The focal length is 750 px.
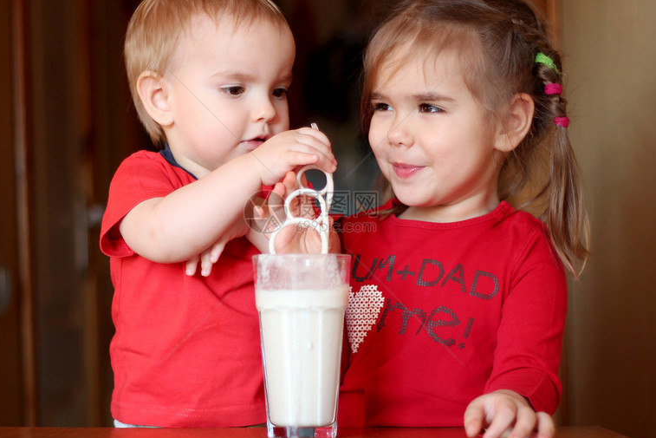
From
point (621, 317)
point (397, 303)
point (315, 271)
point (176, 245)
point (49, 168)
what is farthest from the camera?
point (49, 168)

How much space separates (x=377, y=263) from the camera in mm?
1101

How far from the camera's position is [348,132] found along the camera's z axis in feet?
4.94

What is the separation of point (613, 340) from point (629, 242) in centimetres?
22

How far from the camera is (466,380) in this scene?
998 mm

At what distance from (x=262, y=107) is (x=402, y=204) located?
1.01 feet

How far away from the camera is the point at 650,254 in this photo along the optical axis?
1.38 metres

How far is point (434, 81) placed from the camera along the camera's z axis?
103 centimetres

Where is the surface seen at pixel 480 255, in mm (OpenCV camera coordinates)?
(212, 51, 1047)

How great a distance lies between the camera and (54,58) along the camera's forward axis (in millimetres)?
1912

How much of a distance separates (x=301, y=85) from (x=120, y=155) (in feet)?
2.48

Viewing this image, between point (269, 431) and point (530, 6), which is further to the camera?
point (530, 6)

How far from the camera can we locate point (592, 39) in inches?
63.9

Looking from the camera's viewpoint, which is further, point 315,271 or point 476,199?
point 476,199

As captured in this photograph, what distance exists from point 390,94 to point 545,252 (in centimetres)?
31

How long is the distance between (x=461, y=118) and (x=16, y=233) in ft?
4.03

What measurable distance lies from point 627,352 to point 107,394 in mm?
1345

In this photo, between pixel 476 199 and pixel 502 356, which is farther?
pixel 476 199

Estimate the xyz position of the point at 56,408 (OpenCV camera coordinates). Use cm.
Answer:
(-69, 48, 190)

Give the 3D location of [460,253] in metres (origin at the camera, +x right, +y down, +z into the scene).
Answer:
(0.19, 0.05, 1.06)

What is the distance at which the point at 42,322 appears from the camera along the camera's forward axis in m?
1.88

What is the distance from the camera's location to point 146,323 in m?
0.99

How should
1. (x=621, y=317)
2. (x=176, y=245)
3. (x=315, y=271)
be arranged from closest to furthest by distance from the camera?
(x=315, y=271), (x=176, y=245), (x=621, y=317)
